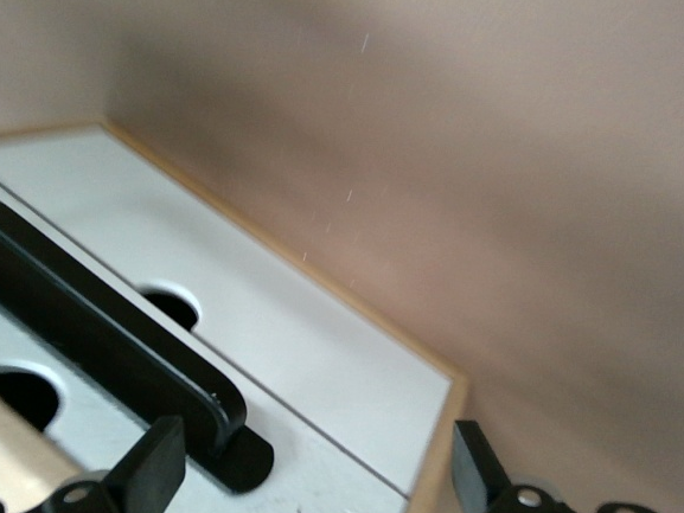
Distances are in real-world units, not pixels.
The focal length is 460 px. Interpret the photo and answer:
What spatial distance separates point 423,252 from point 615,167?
115 millimetres

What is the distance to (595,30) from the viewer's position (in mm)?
214

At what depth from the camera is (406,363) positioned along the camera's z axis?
294 mm

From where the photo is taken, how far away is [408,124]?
0.871ft

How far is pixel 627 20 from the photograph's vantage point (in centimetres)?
20.8

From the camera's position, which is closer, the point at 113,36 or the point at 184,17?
the point at 184,17

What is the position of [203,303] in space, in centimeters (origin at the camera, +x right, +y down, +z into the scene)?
(-8.0, 2.8, 26.7)

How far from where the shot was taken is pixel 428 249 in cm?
28.9

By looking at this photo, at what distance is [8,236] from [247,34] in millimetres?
176

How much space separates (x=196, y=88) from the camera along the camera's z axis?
31.4 cm

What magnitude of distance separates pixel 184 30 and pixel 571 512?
327 millimetres

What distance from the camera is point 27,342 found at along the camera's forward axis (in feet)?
0.69

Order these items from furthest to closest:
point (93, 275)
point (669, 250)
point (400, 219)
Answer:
1. point (400, 219)
2. point (669, 250)
3. point (93, 275)

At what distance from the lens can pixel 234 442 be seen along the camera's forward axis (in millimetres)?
202

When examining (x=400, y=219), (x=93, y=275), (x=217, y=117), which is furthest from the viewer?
(x=217, y=117)

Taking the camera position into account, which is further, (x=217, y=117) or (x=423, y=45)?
(x=217, y=117)

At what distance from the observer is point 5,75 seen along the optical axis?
384 mm

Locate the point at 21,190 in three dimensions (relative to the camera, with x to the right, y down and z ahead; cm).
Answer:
(-18.9, -3.9, 27.3)

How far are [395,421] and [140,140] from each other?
274 millimetres

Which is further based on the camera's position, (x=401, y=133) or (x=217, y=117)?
(x=217, y=117)

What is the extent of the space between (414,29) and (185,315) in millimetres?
201

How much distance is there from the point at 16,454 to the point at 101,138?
24.6cm

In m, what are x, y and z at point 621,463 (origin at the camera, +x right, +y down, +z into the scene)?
(0.182, 0.135, 0.289)
